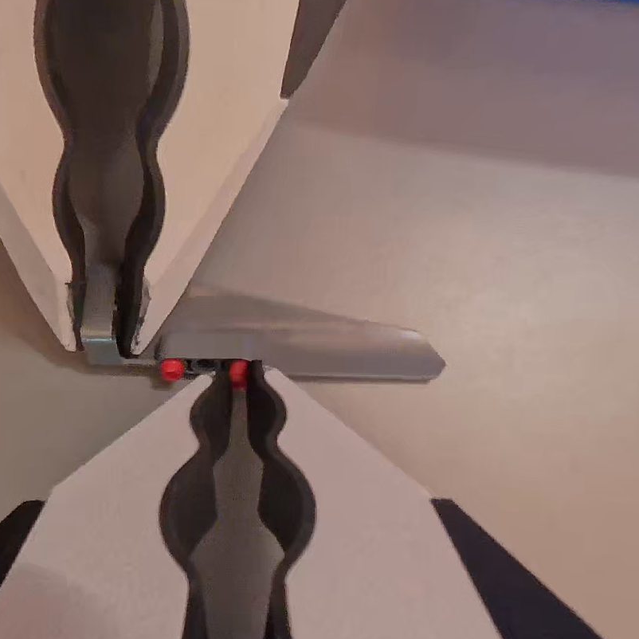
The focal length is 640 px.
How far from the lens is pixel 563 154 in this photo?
7.19 inches

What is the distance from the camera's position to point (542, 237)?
177 millimetres

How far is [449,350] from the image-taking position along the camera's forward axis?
0.17 metres

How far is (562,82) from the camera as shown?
0.19 meters

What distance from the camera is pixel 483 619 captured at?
0.07 metres

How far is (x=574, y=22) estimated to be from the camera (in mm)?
191

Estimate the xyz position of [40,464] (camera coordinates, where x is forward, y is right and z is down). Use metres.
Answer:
(0.147, -0.069, 0.037)

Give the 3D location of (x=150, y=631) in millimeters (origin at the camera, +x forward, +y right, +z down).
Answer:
(66, -19, 36)

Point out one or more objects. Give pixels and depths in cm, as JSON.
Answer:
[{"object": "pale table", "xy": [632, 334], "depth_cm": 17.3}]

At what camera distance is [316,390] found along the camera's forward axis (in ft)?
0.53

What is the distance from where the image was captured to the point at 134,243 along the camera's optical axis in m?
0.14
